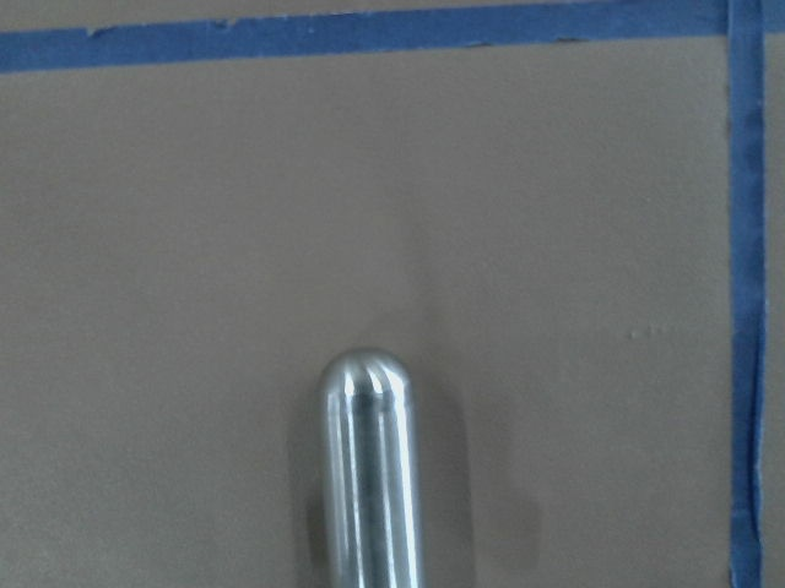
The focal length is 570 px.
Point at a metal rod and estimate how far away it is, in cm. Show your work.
Position in the image: (366, 467)
Edge pixels: (324, 472), (416, 467)
Span in pixels = √((416 - 324)² + (472 - 467)²) = 92 px
Real span ≈ 2.4 cm
Depth = focal length × real span / span in pixels = 570 × 2.4 / 92 = 14.9 cm
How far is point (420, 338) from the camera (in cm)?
15.5
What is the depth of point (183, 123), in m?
0.146
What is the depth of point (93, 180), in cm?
14.6
